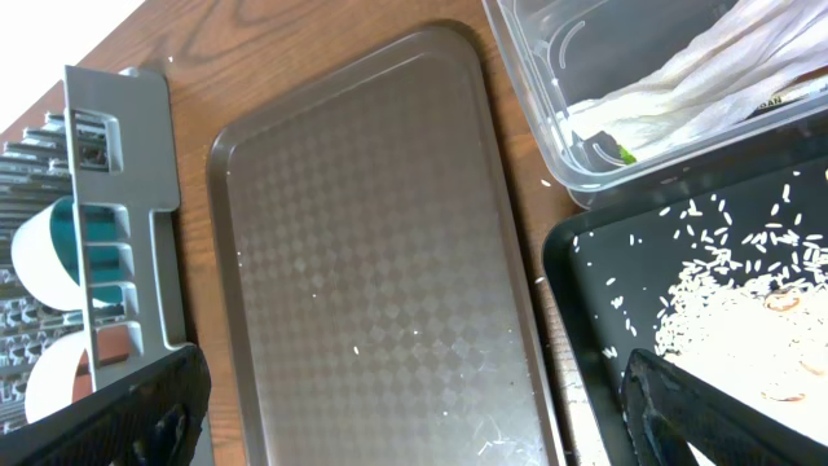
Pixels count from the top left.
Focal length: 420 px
Ignoring left-right and up-down, how far ahead of the fingers along the gripper's axis is the black tray seen at (589, 291)? A rough figure will do. Use a full sentence. -> The remaining forward travel before the fingers are even with the black tray seen at (589, 291) is 156 millimeters.
Ignoring left-right and up-down, how far ahead of the fingers along the gripper's axis is the napkin seen at (699, 83)? A rough figure will do. Use a full sentence. -> The remaining forward travel before the fingers are even with the napkin seen at (699, 83) is 152 millimeters.
Which way should you move, and how far in each direction, so you point directly at the napkin seen at (699, 83)? A rough figure will do. Use a full sentence. -> The gripper is lined up with the napkin seen at (699, 83) once it moves 145 millimeters right and 52 millimeters up.
Need to know: does aligning with the black tray seen at (589, 291) require a leftward move of the jaws? Return a boolean. -> False
